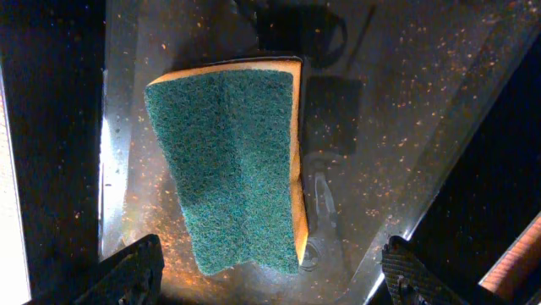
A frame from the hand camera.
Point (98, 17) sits 11.0 cm from the camera.
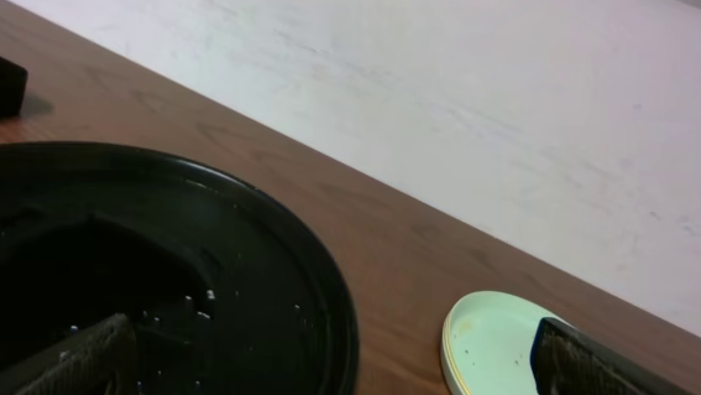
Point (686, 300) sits 59.9 cm from the camera.
